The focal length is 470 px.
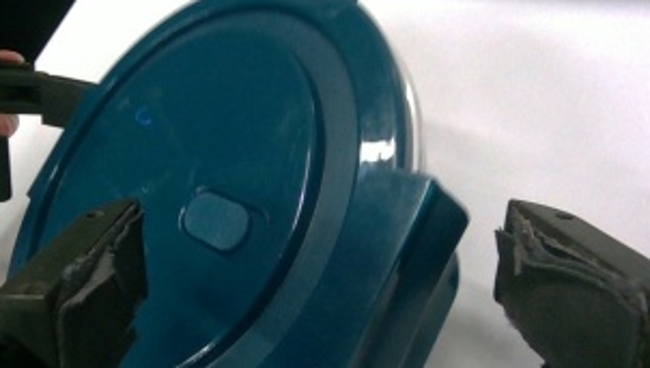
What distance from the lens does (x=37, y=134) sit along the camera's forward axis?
1.126 feet

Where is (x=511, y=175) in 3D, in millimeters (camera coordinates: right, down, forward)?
(58, -3, 154)

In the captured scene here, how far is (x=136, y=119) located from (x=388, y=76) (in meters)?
0.09

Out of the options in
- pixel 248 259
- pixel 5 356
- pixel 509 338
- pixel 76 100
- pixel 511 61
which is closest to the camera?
pixel 5 356

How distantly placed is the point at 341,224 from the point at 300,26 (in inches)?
2.30

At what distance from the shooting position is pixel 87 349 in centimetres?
6.5

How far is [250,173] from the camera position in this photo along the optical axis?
112 millimetres

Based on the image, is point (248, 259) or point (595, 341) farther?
point (248, 259)

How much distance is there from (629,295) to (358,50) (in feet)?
0.23

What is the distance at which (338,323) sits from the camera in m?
0.09

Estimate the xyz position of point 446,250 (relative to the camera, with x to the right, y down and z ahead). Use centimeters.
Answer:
(2.3, 1.3, 9.2)

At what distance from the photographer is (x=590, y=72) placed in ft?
0.50

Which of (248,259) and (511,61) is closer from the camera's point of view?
(248,259)

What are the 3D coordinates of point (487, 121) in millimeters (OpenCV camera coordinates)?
(54, -21, 165)

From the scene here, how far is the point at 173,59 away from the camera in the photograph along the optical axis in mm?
148

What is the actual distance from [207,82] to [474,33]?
0.342ft

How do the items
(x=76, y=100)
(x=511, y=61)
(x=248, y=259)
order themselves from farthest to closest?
(x=76, y=100), (x=511, y=61), (x=248, y=259)

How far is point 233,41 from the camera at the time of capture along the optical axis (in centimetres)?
13.5

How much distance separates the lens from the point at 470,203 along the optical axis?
0.514ft

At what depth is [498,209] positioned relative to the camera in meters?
0.15

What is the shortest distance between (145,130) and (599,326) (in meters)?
0.13

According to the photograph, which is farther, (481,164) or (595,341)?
(481,164)

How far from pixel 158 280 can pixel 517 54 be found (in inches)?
5.47
